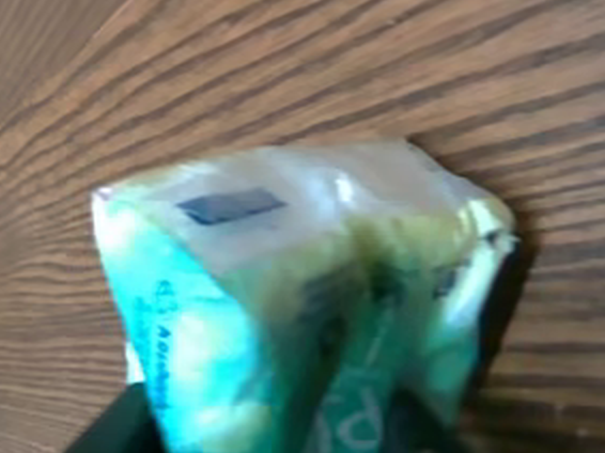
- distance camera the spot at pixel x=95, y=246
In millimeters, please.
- Roughly 205 mm
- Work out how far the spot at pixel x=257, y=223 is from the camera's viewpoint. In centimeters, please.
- Roughly 8.1 cm
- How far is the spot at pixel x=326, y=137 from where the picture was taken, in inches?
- Roughly 4.8 in
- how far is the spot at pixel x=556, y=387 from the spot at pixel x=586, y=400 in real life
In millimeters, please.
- Roughly 4 mm
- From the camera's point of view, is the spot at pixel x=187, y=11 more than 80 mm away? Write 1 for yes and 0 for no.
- 1
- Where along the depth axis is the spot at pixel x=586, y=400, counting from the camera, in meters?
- Roughly 0.092 m
